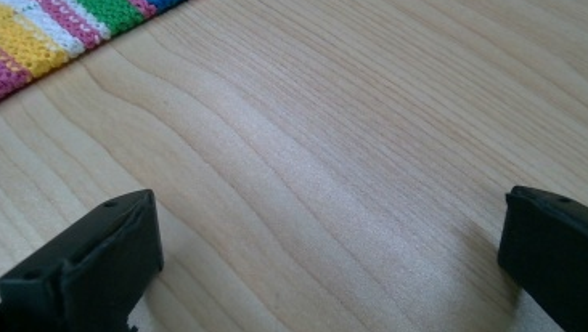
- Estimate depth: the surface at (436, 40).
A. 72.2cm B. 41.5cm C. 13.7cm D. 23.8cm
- C. 13.7cm
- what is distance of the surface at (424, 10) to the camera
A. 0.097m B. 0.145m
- B. 0.145m
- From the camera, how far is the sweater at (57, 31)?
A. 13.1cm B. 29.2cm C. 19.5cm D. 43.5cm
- A. 13.1cm
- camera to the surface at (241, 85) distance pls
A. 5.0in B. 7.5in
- A. 5.0in
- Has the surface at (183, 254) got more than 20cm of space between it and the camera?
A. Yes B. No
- B. No
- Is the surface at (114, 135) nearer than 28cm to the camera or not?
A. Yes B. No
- A. Yes
